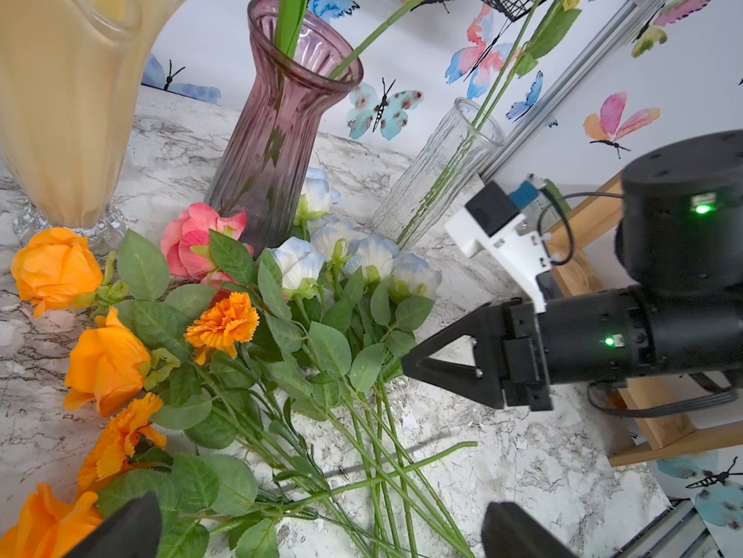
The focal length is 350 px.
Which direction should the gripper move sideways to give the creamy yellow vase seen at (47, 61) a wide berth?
Right.
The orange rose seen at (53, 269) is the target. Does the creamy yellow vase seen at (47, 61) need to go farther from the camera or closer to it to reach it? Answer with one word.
Farther.
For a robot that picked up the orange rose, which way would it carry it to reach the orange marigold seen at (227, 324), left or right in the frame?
Right.
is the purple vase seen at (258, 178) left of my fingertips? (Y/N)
Y.
